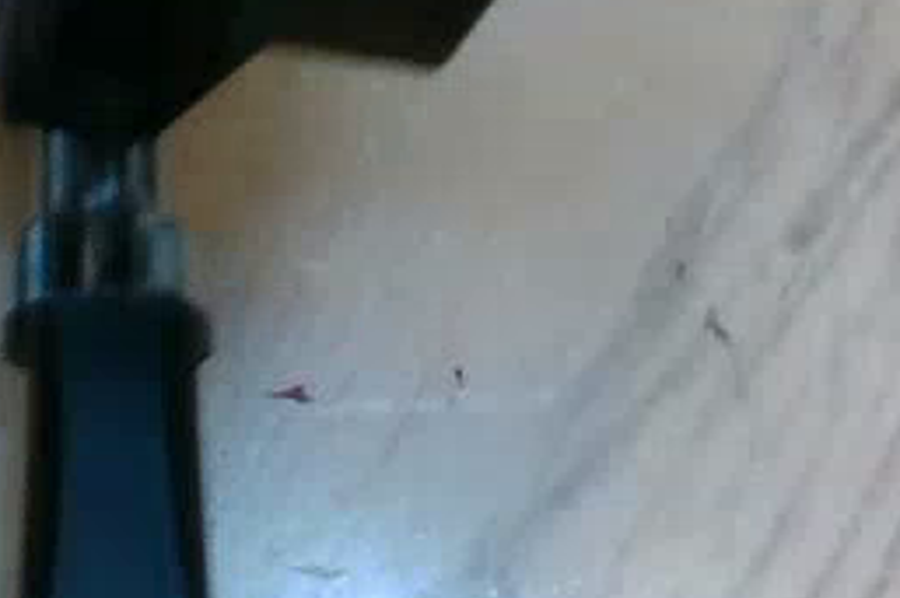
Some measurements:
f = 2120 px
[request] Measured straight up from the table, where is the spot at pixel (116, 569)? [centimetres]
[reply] Its height is 4.6 centimetres.
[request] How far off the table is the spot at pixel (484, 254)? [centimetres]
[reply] Its height is 0.0 centimetres.
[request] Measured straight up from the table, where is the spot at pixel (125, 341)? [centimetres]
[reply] Its height is 4.6 centimetres.
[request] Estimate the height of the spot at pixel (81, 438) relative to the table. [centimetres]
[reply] It's 4.6 centimetres up.
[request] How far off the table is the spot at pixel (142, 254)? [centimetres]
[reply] Its height is 4.5 centimetres.
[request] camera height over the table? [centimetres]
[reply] The camera is at 29.3 centimetres.
